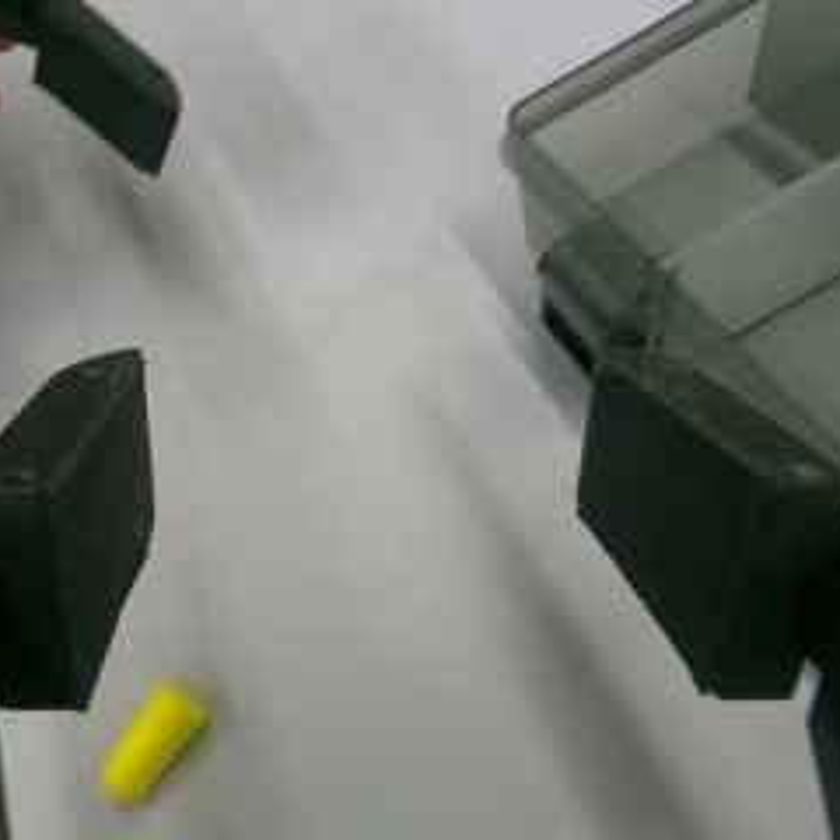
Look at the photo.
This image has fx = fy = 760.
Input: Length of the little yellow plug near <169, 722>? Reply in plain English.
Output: I'd say 2.4cm.
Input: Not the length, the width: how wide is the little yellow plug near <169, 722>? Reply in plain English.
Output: It measures about 1.1cm.
